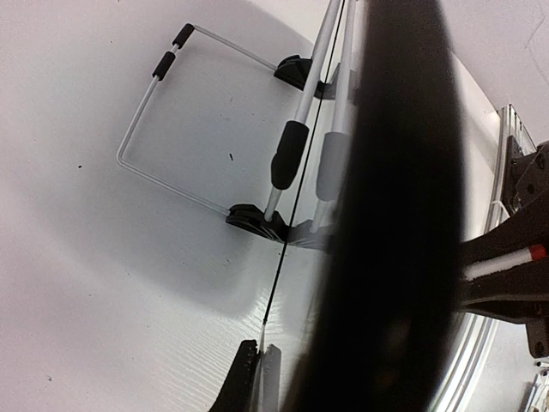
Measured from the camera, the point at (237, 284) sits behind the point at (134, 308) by 31 mm.
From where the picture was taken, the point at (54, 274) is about 171 mm away.
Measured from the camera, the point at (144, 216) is 206 mm away.
